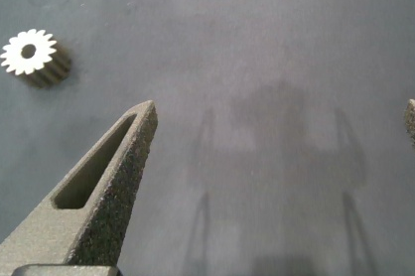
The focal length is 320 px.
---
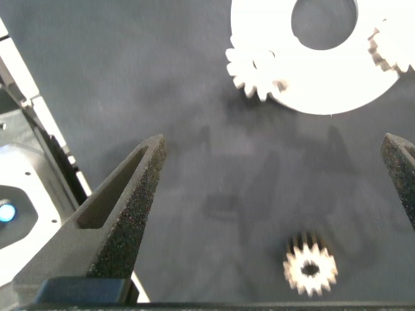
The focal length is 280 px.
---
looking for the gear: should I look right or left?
right
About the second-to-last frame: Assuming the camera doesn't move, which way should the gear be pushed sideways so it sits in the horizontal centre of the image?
right
